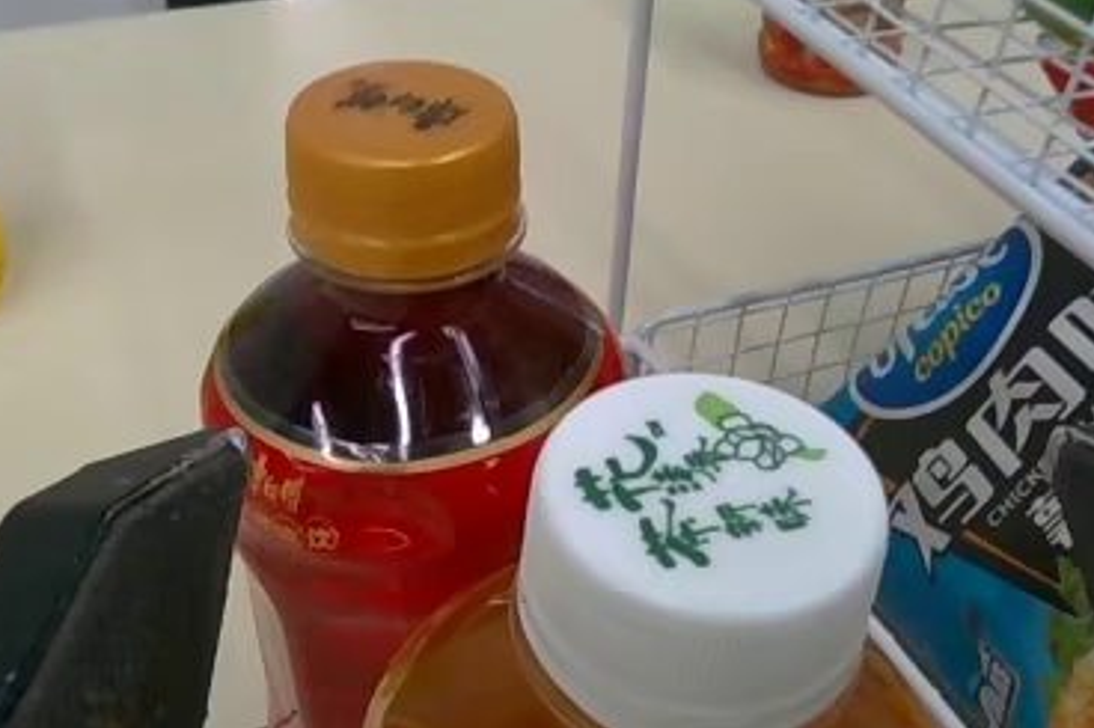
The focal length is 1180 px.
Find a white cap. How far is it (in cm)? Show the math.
Pixel: (703, 548)
Endpoints: (525, 535), (874, 593)
Size in pixels = sqrt((874 - 525)^2 + (593 - 535)^2) = 354 px
Physical size ≈ 2.8 cm
Depth = focal length * physical size / size in pixels = 1180 * 2.8 / 354 = 9.3 cm
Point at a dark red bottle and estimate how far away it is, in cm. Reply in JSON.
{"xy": [396, 381], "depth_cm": 15.5}
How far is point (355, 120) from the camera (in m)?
0.15
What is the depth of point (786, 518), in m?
0.09
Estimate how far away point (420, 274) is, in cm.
14.9
